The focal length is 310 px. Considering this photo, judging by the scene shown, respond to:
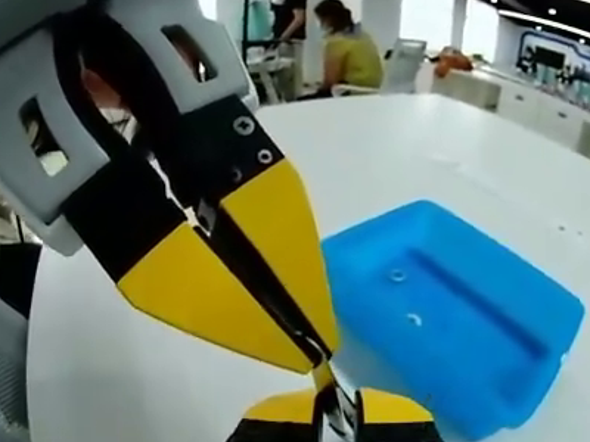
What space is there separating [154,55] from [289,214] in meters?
0.06

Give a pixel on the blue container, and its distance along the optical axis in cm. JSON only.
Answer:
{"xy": [456, 313], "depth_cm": 21.2}

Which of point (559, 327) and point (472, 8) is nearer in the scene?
point (559, 327)

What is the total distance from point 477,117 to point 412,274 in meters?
0.75

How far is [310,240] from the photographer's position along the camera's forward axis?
0.07 m

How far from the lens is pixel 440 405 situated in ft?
0.47

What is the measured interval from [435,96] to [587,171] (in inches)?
23.32

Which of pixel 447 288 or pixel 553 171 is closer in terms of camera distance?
pixel 447 288

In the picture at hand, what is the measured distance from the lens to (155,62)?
0.07 metres

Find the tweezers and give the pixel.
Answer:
(334, 429)

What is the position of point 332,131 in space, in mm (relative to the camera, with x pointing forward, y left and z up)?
(567, -68, 168)

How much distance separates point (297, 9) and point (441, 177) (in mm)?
2294

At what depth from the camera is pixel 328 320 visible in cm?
7.2

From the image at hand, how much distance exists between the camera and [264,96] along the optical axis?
2181mm

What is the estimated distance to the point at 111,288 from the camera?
247mm

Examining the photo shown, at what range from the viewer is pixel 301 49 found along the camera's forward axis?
7.090 feet

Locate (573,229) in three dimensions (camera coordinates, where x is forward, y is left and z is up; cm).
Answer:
(30.1, -37.5, -0.5)

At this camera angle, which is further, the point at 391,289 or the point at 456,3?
the point at 456,3

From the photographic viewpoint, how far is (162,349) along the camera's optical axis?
7.74 inches
